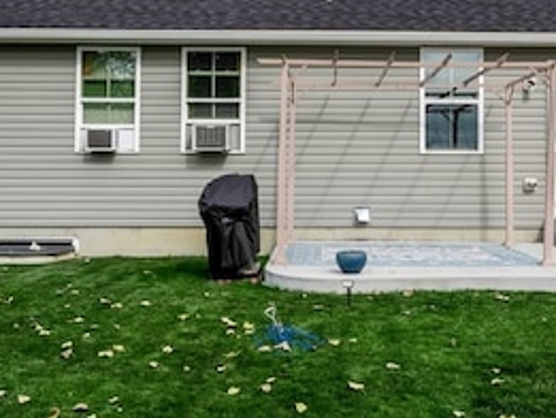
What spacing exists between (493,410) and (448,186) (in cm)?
533

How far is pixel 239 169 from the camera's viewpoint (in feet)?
28.9

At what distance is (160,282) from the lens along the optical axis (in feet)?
23.5

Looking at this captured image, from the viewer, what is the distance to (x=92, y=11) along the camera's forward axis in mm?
8887

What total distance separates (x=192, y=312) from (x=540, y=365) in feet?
9.97

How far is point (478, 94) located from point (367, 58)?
1680mm

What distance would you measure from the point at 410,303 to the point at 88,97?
17.9ft

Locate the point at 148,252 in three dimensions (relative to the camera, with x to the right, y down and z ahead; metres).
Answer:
(-1.84, 0.58, 8.90)

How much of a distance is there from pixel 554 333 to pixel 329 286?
86.8 inches

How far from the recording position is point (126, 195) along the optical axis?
8815mm

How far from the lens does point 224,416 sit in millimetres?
3774

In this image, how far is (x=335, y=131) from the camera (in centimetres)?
873

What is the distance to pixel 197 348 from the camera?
4.95 metres

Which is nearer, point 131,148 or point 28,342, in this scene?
point 28,342

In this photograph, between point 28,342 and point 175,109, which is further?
point 175,109

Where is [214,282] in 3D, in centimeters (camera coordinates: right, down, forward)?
(-72, 80, 710)

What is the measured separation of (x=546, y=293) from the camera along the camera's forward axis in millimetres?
6416

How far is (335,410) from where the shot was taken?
3.82m

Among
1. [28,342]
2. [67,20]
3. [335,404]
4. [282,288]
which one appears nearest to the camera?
[335,404]

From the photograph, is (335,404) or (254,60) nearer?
(335,404)

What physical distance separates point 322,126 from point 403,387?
5.15 meters

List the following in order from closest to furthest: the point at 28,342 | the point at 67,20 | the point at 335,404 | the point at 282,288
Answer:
the point at 335,404, the point at 28,342, the point at 282,288, the point at 67,20

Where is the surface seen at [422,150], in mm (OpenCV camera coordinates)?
(2089, -869, 8751)
